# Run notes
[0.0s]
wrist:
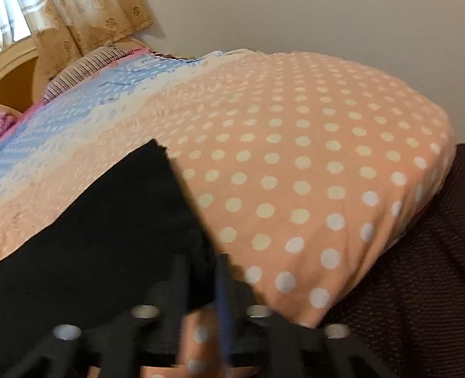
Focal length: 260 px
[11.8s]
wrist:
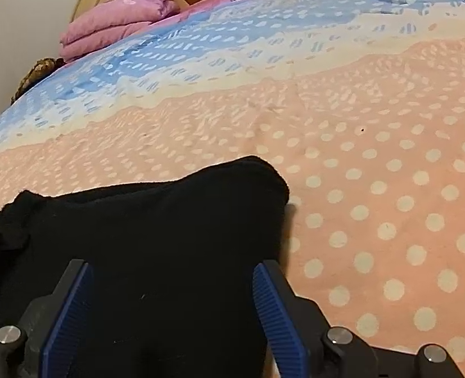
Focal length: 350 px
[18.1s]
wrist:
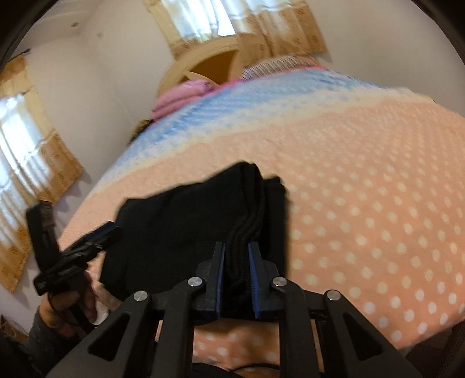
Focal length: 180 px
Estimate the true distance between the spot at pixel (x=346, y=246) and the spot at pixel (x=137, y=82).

2.46 m

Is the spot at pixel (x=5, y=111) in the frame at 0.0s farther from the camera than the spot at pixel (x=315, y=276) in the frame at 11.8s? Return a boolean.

True

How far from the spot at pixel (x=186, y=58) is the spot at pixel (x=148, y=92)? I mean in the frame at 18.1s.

0.66 m

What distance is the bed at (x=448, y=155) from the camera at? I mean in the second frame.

0.17 m

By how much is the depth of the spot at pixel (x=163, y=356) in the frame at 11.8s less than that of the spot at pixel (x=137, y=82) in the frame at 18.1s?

1.47 m

